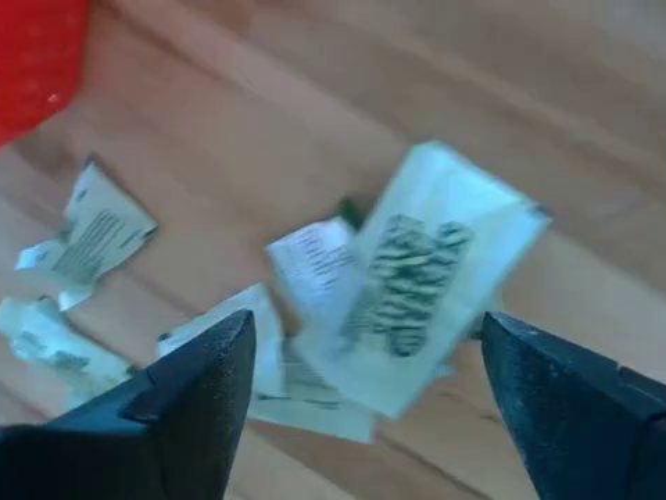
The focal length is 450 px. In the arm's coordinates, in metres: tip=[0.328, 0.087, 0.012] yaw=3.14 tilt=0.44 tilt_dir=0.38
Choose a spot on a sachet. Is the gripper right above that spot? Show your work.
Sachet: at (415, 300)
Spot straight below the gripper: (375, 326)
Error right in the image ≈ 0.009 m
Error up in the image ≈ 0.008 m
Image right, in the arm's axes = (cos(yaw), sin(yaw)) = (cos(3.14), sin(3.14)) = (-1.000, 0.002)
Image up, in the arm's axes = (-sin(yaw), cos(yaw)) = (-0.002, -1.000)
Move = error right * image right + error up * image up = 0.009 * (-1.000, 0.002) + 0.008 * (-0.002, -1.000) = (-0.009, -0.008) m
Goal = tip + move = (0.328, 0.087) + (-0.009, -0.008) = (0.319, 0.079) m
Length of the move = sqrt((-0.009)^2 + (-0.008)^2) = 0.012 m
Lined up (within 0.02 m)? 0.012 < 0.02, so yes
